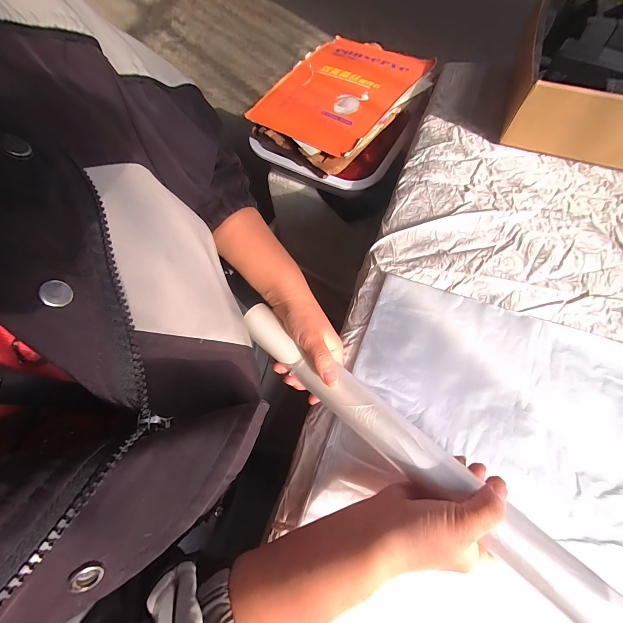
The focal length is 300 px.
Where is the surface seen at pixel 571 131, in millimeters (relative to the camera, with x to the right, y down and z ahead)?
(363, -252, 419)

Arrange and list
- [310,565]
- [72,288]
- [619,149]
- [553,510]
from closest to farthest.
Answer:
1. [72,288]
2. [310,565]
3. [553,510]
4. [619,149]

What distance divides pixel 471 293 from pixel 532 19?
477 mm

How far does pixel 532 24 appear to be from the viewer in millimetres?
463

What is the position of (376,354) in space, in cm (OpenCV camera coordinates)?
(7.6, 5.0, 35.3)

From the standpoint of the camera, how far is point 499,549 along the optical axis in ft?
0.751

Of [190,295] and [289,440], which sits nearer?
[190,295]

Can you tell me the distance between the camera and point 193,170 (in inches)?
9.94

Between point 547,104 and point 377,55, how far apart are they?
1.192 feet

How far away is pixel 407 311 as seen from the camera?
0.370m

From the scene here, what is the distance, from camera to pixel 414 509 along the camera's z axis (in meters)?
0.231

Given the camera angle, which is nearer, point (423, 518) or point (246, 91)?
point (423, 518)

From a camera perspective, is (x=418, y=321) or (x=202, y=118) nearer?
(x=202, y=118)

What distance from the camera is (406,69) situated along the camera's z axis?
58.5 cm

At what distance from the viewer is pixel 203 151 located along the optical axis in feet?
0.808

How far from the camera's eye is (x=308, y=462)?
12.50 inches

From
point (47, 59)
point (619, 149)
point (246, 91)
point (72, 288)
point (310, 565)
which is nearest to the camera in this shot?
point (72, 288)

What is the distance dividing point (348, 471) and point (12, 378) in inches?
10.95

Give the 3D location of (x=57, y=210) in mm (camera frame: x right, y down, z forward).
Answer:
(-109, -43, 129)

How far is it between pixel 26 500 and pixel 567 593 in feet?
1.084

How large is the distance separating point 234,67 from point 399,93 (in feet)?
4.771

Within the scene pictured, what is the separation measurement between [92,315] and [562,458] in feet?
1.371

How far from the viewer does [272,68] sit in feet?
4.816
